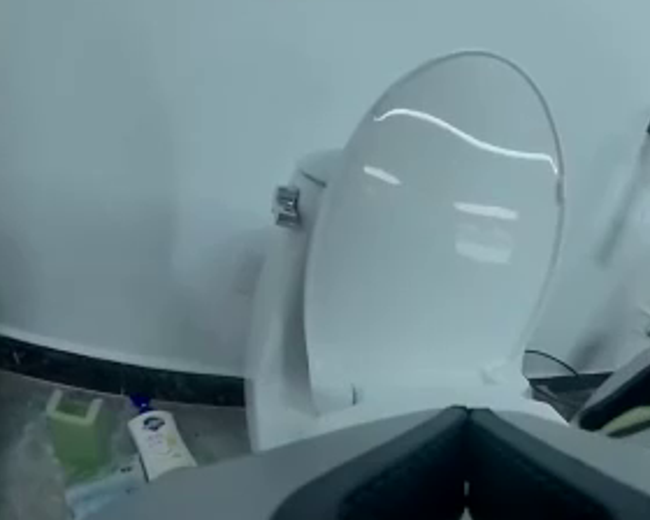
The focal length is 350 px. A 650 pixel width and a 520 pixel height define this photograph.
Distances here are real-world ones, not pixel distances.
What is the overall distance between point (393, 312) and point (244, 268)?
0.374 metres

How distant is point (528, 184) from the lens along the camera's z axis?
405 mm

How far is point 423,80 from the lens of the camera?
0.343 m

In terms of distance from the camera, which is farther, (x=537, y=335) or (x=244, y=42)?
(x=537, y=335)

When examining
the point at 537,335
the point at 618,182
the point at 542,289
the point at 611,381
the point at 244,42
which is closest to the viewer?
the point at 611,381

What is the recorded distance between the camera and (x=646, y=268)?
3.069 feet

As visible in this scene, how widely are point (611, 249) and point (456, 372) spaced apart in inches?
33.50

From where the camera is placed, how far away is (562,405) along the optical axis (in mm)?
1032

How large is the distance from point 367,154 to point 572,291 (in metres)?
0.929

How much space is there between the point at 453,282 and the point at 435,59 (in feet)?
0.889

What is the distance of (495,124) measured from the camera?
375 mm

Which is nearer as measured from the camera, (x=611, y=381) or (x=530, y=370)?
(x=611, y=381)

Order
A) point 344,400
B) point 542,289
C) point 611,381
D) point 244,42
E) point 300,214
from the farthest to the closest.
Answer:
point 244,42, point 542,289, point 300,214, point 344,400, point 611,381

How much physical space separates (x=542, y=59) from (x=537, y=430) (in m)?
0.795

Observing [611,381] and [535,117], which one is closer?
[611,381]

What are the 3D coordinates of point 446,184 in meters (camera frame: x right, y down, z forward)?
(0.138, -0.089, 0.385)

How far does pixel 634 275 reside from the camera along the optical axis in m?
0.939

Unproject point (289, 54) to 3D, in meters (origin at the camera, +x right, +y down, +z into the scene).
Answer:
(-0.076, -0.330, 0.545)

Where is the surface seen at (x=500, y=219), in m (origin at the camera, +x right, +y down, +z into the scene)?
(0.223, -0.053, 0.412)

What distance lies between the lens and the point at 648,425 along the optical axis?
15.5 centimetres

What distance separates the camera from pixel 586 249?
84.0cm

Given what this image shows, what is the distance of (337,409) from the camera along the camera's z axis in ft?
1.080

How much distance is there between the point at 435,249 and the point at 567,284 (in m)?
0.771
